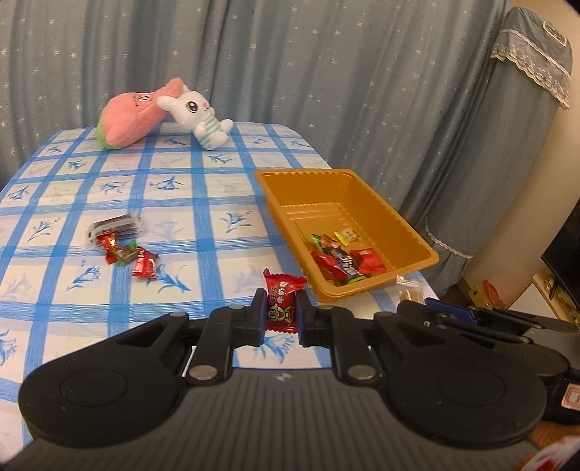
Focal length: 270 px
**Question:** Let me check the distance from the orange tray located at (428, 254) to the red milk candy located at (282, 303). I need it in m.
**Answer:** 0.317 m

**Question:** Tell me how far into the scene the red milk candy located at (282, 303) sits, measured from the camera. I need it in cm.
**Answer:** 13.8 cm

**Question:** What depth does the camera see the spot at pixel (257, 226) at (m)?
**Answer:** 0.440 m

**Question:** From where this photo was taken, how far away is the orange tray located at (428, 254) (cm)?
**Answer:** 36.7 cm

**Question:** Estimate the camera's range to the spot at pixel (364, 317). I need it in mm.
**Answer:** 336 mm

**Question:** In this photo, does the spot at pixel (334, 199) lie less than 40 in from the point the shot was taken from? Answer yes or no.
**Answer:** yes

